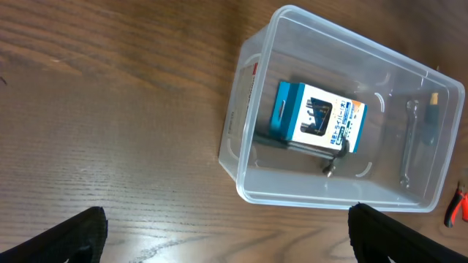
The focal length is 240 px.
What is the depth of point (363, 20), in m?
0.371
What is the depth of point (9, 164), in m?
0.229
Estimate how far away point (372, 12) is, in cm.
37.6
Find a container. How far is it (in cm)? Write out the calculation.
Location: (303, 50)
Opposite edges: (231, 95), (453, 145)
Size in the image = √((453 − 231)² + (145 − 95)²) = 228 px
True size ≈ 31.5 cm
Distance = focal length × true size ÷ size in the image = 240 × 31.5 ÷ 228 = 33.2 cm
